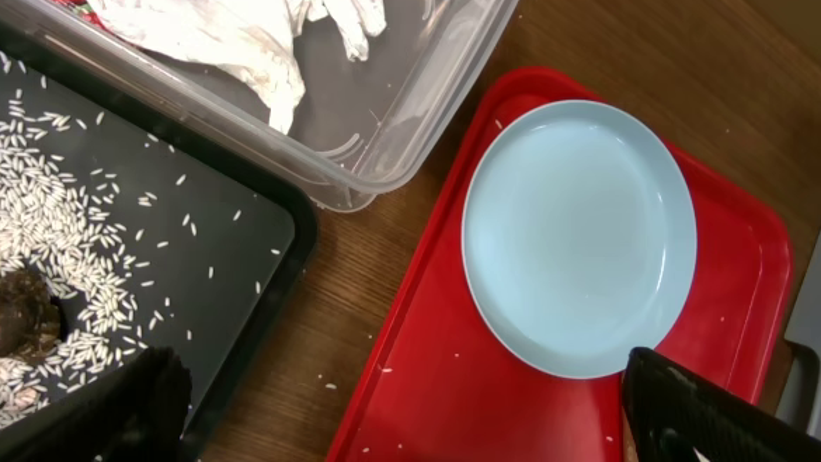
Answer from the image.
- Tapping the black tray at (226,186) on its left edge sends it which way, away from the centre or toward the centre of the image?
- toward the centre
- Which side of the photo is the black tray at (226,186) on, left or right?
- left
